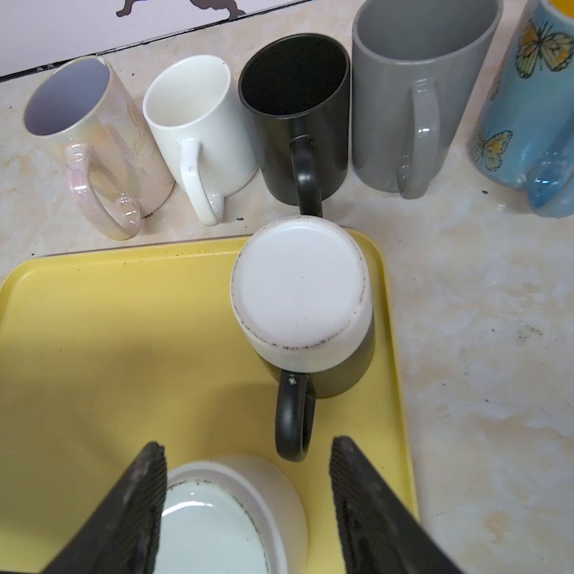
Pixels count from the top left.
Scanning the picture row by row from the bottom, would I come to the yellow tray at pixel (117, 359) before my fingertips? no
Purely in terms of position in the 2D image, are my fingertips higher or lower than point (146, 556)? higher
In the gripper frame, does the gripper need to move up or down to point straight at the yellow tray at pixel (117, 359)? down
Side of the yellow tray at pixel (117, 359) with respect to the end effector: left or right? left
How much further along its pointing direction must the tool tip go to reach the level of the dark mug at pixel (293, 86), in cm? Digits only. 24.5
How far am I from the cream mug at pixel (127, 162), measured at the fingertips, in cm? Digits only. 26.0
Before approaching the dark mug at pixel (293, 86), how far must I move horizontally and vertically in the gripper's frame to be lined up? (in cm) right by 4.3 and up by 9.7
